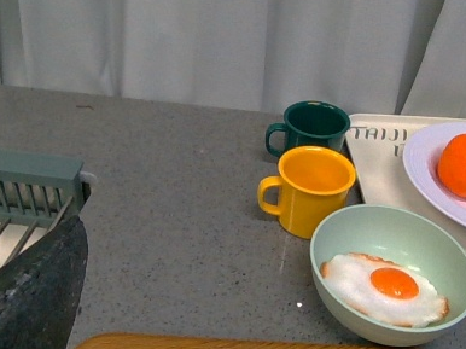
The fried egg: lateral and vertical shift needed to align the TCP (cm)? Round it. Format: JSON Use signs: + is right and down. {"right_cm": 11, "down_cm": 24}
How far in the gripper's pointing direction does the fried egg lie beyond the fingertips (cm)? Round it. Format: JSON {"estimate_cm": 21}
